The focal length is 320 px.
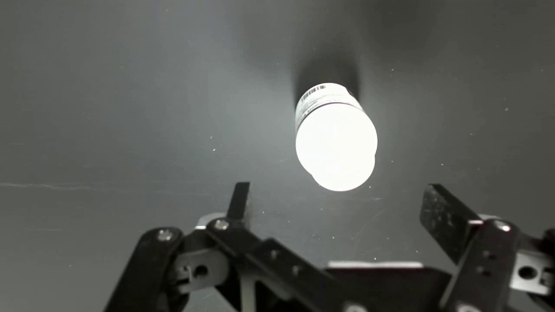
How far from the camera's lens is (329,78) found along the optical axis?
282 millimetres

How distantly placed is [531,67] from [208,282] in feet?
1.029

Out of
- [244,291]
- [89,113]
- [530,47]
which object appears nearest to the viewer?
[244,291]

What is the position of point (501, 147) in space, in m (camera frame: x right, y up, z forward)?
(0.215, 0.009, 0.307)

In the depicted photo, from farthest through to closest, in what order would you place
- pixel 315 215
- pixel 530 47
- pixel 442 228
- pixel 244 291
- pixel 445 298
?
1. pixel 315 215
2. pixel 530 47
3. pixel 442 228
4. pixel 244 291
5. pixel 445 298

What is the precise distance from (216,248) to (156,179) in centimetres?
24.9

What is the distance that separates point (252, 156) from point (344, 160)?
0.124 meters

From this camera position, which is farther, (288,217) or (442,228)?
(288,217)

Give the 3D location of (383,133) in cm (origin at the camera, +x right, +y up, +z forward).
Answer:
(9.9, 2.3, 30.4)

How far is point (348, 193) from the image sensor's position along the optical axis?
33.5cm

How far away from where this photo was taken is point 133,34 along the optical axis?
26.9cm

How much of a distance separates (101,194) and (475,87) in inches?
15.13

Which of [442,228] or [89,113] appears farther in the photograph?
[89,113]

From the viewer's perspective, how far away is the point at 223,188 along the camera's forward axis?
336mm

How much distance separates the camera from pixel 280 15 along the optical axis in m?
0.260

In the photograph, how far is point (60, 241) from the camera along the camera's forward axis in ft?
1.228

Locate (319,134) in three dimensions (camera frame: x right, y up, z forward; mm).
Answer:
(27, 16, 218)

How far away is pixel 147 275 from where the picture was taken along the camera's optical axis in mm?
88

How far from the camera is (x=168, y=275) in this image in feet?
0.304

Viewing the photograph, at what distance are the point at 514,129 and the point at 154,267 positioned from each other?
13.16 inches

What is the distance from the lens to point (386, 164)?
318 mm

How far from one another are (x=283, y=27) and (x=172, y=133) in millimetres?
144

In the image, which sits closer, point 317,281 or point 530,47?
point 317,281
